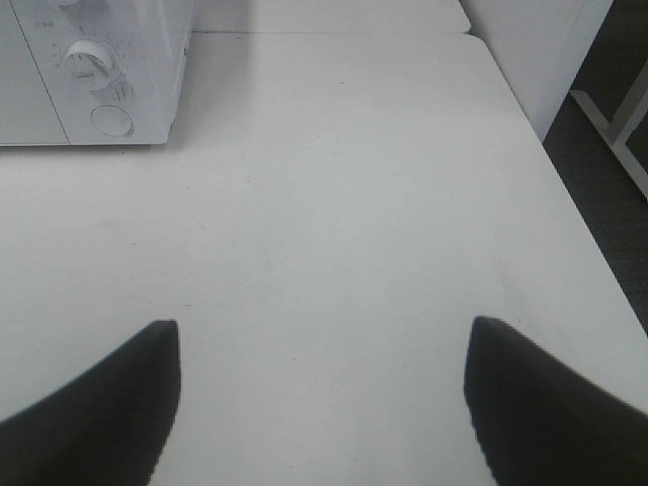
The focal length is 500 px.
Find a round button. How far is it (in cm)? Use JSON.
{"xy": [111, 120], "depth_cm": 47.6}
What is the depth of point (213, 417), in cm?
35.3
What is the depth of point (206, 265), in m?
0.434
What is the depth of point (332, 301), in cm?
41.7
